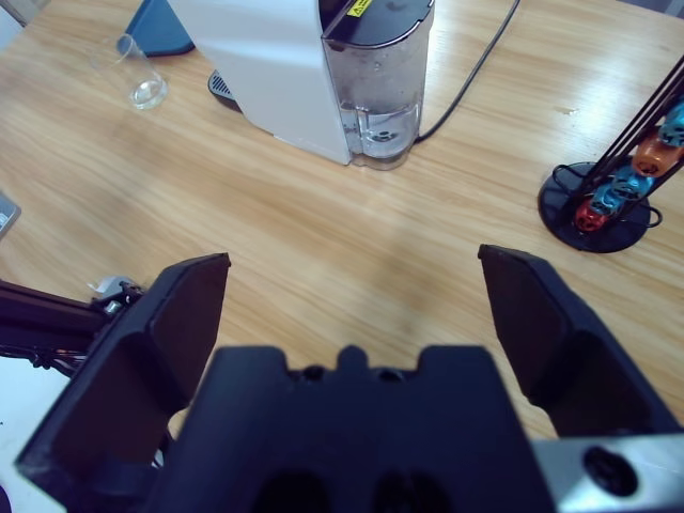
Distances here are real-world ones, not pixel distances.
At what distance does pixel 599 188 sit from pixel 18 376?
0.712 m

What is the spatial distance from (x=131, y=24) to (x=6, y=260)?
487mm

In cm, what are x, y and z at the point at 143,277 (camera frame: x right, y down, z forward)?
(-27.1, 0.8, 41.3)

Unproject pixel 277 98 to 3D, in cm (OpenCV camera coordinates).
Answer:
(-8.5, -20.0, 36.7)

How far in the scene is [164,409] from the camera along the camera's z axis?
0.268ft

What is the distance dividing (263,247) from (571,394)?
370mm

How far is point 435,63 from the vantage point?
1.487ft

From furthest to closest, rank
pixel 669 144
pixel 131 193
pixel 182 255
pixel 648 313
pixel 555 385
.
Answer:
1. pixel 131 193
2. pixel 182 255
3. pixel 648 313
4. pixel 669 144
5. pixel 555 385

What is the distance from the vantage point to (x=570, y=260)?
13.35 inches

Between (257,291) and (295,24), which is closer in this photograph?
(295,24)

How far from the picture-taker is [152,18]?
597 millimetres

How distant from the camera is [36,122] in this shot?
1.825 ft

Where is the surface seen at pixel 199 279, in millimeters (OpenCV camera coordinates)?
(-46, 2, 96)

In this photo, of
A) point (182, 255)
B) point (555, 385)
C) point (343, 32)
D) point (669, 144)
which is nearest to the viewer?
point (555, 385)

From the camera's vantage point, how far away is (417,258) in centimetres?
36.6

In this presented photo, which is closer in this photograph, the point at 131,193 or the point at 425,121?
the point at 425,121

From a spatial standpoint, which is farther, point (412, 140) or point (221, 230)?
point (221, 230)

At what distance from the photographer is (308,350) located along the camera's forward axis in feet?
1.149

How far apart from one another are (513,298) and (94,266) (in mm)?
523

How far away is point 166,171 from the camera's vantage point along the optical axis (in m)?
0.466

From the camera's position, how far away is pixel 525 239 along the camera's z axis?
353mm

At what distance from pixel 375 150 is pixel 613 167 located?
231mm

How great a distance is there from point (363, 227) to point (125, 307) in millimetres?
294
